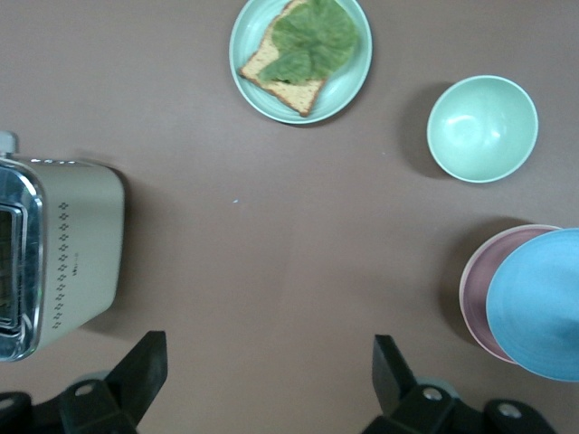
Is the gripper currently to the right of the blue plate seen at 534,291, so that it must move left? No.
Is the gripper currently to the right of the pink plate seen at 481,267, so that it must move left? No.
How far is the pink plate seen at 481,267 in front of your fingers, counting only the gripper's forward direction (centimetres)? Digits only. 32.5
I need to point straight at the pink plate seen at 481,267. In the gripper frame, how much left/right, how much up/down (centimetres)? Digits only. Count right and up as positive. (27.6, -3.1)
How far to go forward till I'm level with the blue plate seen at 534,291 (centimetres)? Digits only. 19.2
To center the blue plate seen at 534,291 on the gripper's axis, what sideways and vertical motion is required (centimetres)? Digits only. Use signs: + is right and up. (25.8, -2.7)
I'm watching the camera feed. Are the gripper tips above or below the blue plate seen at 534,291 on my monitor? Below.
